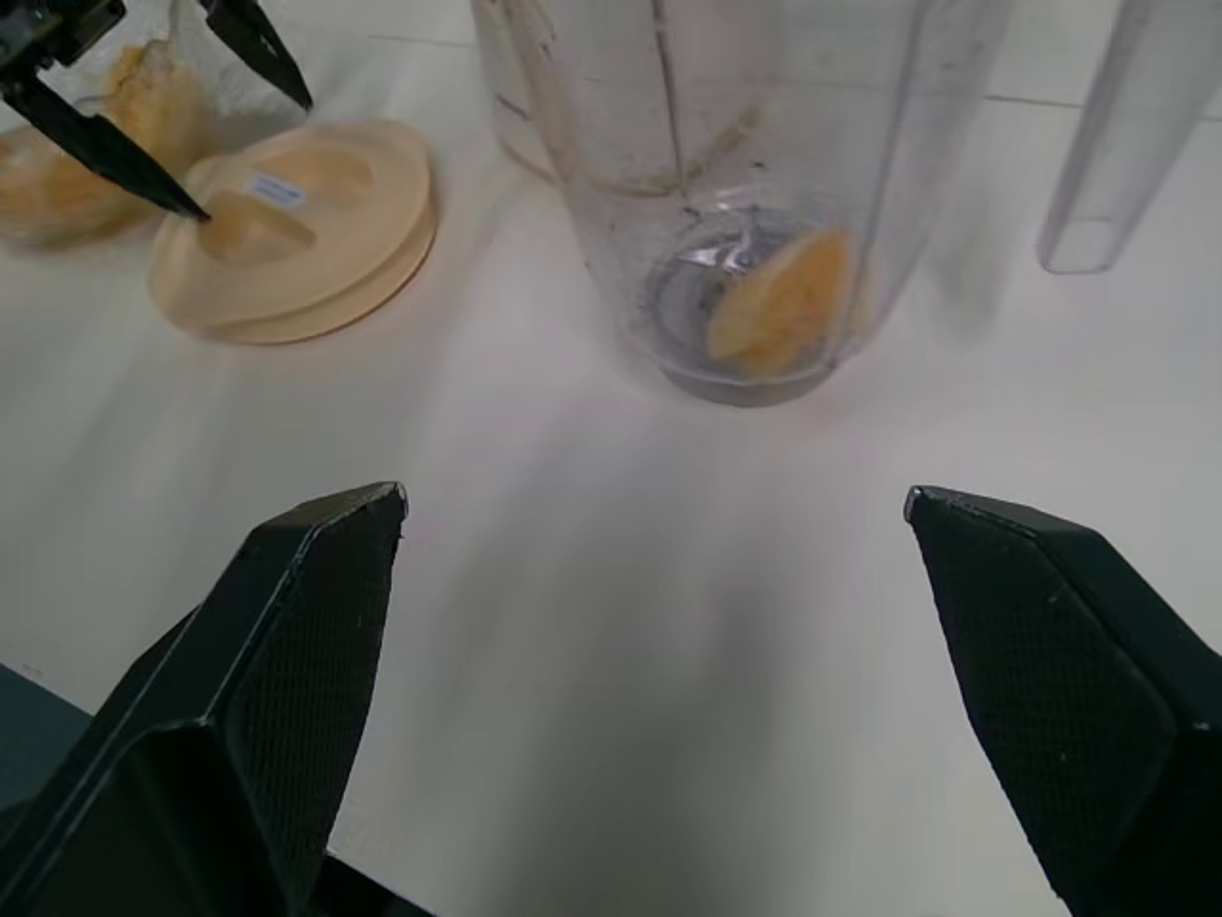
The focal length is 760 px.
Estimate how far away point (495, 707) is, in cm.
21.7
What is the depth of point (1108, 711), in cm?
6.3
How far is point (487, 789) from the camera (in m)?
0.205
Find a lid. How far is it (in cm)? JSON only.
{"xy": [319, 228], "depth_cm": 33.5}
